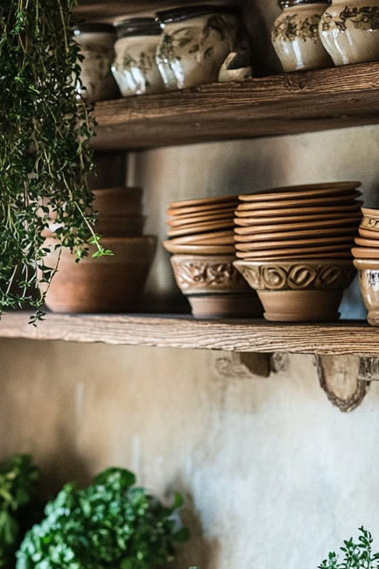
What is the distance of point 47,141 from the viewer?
2.05 meters

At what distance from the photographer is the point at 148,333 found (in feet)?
7.21

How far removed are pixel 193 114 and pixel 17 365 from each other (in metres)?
1.03

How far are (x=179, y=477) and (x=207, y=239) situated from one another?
631 millimetres

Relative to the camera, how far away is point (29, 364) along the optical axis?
2958 millimetres

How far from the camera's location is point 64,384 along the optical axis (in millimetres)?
2872

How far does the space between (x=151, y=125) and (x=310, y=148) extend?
0.28 meters

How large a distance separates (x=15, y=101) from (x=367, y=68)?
54 centimetres

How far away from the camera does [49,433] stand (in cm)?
291

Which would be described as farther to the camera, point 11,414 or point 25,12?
point 11,414

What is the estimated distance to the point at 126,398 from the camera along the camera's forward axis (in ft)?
8.94

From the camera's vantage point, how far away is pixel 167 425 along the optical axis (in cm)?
264

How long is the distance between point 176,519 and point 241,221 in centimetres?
78

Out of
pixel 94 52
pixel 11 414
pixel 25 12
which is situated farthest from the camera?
pixel 11 414

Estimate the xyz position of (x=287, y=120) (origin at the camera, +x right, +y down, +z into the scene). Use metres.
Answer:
(0.16, -0.27, 2.23)

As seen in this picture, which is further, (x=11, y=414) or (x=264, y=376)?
(x=11, y=414)

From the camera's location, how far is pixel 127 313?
2.40 metres

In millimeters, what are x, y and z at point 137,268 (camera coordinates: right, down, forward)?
(-95, -30, 2428)

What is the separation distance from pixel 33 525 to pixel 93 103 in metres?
0.95

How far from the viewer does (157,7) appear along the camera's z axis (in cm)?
257

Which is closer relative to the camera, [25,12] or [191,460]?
[25,12]

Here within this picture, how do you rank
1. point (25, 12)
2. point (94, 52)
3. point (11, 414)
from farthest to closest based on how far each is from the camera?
point (11, 414) > point (94, 52) > point (25, 12)

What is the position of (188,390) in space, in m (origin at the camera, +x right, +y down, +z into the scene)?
(0.00, 0.21, 2.59)
